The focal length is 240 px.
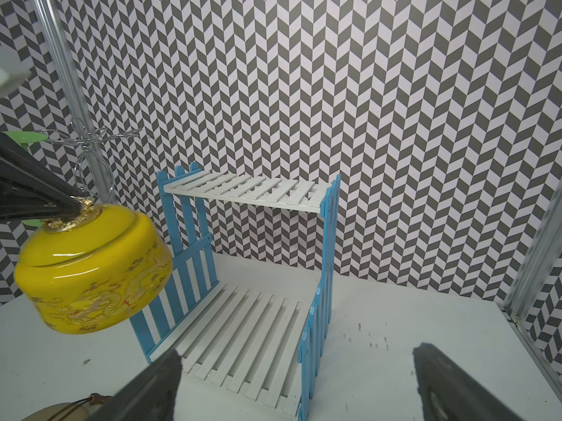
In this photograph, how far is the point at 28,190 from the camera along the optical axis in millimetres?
222

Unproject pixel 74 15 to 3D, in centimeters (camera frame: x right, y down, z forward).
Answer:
(-51.9, -45.4, 61.0)

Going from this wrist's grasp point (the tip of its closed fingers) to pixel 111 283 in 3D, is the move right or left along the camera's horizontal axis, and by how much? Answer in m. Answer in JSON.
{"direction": "left", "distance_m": 0.178}

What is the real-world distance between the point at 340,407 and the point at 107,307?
34.6cm

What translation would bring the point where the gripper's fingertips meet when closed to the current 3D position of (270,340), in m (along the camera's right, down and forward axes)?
(-0.024, 0.179, 0.349)

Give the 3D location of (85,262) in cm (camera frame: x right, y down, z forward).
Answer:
(-18.9, 4.8, 22.6)

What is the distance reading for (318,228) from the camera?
612mm

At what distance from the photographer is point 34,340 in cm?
44.4

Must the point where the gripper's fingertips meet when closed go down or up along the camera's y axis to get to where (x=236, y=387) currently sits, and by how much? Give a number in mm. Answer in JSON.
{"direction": "down", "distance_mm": 205}

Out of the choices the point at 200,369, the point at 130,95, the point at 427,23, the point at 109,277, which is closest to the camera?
the point at 109,277

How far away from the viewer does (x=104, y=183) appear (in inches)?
30.64

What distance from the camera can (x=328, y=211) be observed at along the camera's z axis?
31.2 centimetres

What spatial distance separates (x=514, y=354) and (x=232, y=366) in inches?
20.87

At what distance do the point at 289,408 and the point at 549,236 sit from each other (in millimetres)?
577

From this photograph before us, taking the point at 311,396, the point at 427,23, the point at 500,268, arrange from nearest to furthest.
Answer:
the point at 311,396 < the point at 427,23 < the point at 500,268

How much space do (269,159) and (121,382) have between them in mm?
495

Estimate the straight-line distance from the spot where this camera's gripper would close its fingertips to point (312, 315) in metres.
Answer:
0.211

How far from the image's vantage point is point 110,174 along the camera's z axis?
753 mm

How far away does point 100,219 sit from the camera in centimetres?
25.4

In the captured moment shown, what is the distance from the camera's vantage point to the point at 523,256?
50.4 cm

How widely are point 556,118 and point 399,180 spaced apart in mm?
261

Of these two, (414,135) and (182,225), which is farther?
(182,225)

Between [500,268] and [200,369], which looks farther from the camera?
[500,268]

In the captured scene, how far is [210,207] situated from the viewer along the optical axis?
0.682 metres

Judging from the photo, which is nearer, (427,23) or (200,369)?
(200,369)

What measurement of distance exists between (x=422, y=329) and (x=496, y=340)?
0.139 metres

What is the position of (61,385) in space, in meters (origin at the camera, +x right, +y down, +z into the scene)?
(-0.356, 0.265, 0.371)
